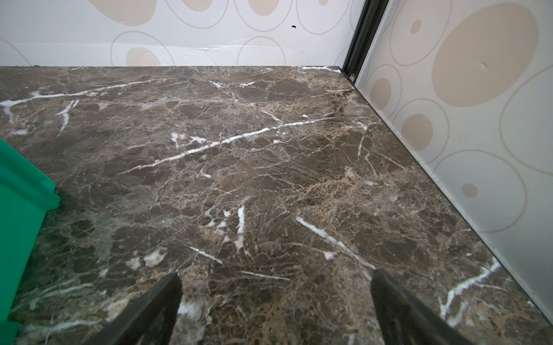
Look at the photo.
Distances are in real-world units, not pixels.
Length of the straight line joining pixel column 279, row 290 and pixel column 95, row 274? A rough figure will do. Say it as you would aloud. -> Five inches.
Length of the straight line joining pixel column 136, row 129 and pixel column 491, row 329? A rough figure will do. Say it as you would aloud. -> Fifteen inches.
Length of the straight line joining pixel column 86, row 250 and pixel column 282, row 143? A rough figure will do. Say it as you would aloud. -> Eight inches.
Depth reading at pixel column 86, row 250? A rough figure will do. Say it as you would aloud. -> Six inches.
